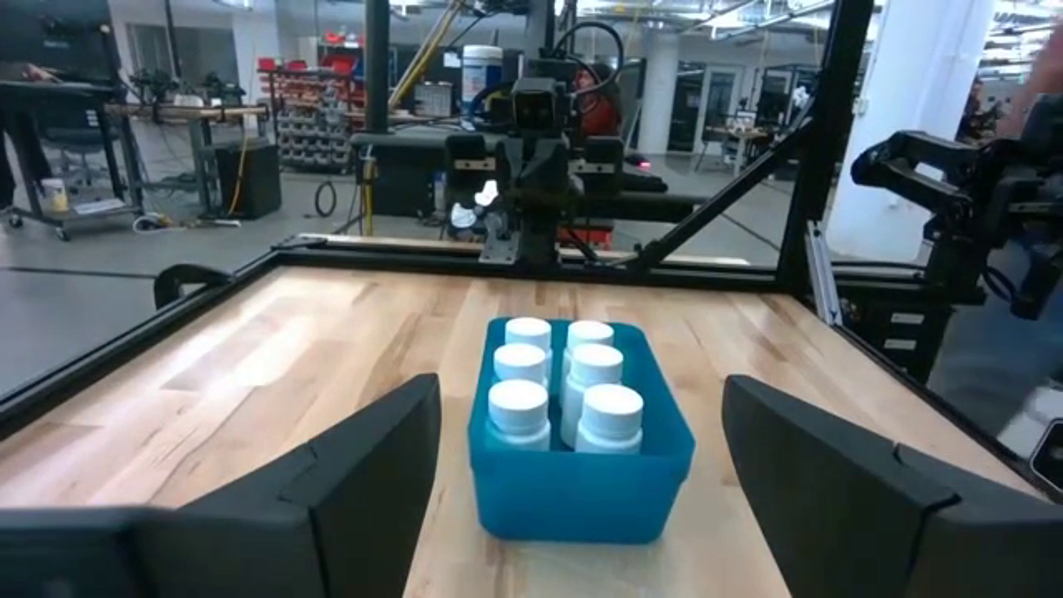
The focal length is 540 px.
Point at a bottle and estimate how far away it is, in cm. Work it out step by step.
Location: (610, 422)
Edges: (582, 417), (640, 420)
Size in the image = √((640 − 582)² + (420 − 417)²) = 58 px
True size ≈ 3.5 cm
Depth = focal length × true size ÷ size in the image = 540 × 3.5 ÷ 58 = 32.6 cm
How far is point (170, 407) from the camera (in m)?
0.41
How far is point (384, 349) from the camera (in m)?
0.51
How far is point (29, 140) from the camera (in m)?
2.95
